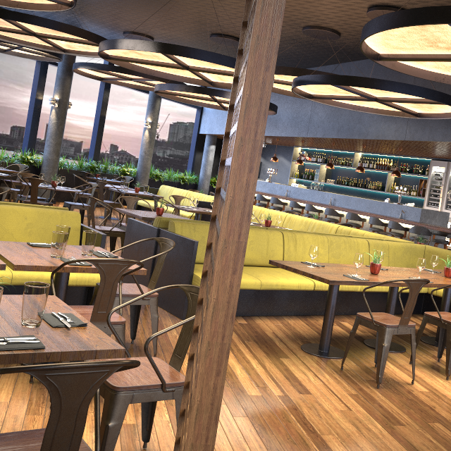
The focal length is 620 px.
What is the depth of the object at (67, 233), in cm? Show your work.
Edges: (67, 225), (63, 248)
Physical size ~ 16.9 cm
Size in pixels = sqrt((67 - 63)**2 + (248 - 225)**2) = 23 px
Distance = focal length * physical size / size in pixels = 620 * 16.9 / 23 = 455.6 cm
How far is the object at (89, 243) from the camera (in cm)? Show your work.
Edges: (90, 230), (87, 256)
Physical size ~ 18.8 cm
Size in pixels = sqrt((90 - 87)**2 + (256 - 230)**2) = 26 px
Distance = focal length * physical size / size in pixels = 620 * 18.8 / 26 = 448.3 cm
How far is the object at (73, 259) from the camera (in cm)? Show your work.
Edges: (60, 260), (91, 263)
Physical size ~ 21.2 cm
Size in pixels = sqrt((91 - 60)**2 + (263 - 260)**2) = 31 px
Distance = focal length * physical size / size in pixels = 620 * 21.2 / 31 = 424.0 cm
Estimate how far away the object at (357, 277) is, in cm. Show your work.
Edges: (345, 273), (368, 280)
Physical size ~ 21.9 cm
Size in pixels = sqrt((368 - 345)**2 + (280 - 273)**2) = 24 px
Distance = focal length * physical size / size in pixels = 620 * 21.9 / 24 = 565.8 cm
